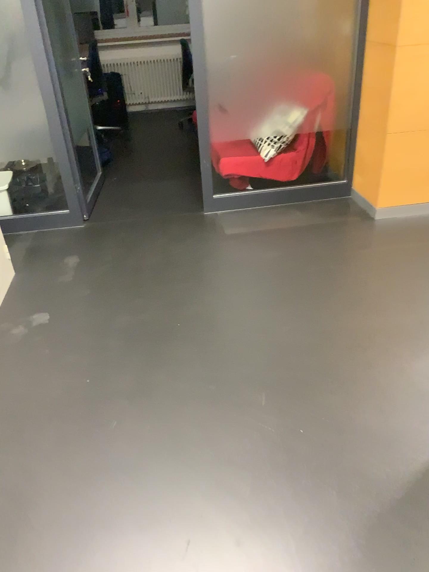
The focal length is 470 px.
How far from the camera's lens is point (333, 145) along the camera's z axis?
3.62 meters

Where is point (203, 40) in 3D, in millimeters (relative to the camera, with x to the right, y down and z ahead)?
(-64, -1507, 2982)

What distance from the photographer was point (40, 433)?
5.93 ft

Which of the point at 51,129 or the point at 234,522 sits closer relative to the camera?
the point at 234,522

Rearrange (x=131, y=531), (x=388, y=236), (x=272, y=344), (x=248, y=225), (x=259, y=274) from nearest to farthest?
(x=131, y=531)
(x=272, y=344)
(x=259, y=274)
(x=388, y=236)
(x=248, y=225)

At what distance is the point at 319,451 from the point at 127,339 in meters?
1.05

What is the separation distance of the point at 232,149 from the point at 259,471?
97.0 inches

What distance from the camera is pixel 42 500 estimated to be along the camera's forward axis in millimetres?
1562

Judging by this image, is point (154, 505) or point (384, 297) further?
point (384, 297)

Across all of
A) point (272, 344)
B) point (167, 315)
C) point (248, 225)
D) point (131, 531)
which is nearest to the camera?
point (131, 531)

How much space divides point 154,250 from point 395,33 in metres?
1.96

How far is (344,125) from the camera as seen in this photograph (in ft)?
11.4

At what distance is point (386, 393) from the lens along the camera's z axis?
1.88 meters

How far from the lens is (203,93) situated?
315 centimetres

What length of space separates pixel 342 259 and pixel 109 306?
138cm

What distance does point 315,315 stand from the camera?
2357 mm

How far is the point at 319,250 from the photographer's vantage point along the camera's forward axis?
294 centimetres

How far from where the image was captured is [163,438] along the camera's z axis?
1.76 m

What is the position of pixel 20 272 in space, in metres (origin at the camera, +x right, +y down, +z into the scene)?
(-1.19, -0.04, 2.93)

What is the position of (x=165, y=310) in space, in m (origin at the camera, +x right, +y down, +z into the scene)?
(-0.25, 0.16, 2.48)

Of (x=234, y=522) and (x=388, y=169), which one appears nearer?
(x=234, y=522)

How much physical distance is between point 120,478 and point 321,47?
2.87m

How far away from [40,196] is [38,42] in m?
1.15
